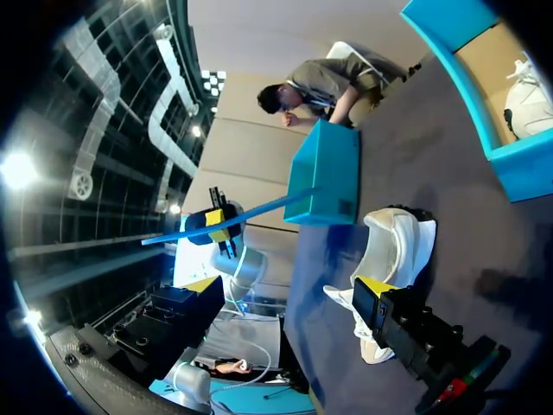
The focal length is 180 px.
Prompt: How far away does the spot at column 214, row 85 sit from the point where this was shot in m?
Response: Approx. 4.04 m.

Prompt: What's the depth to the shoe at column 388, row 259 in m?
Response: Approx. 0.28 m.

Prompt: Which one is farther, camera-wise: the spot at column 295, row 57 or the spot at column 275, row 347?
Response: The spot at column 295, row 57.

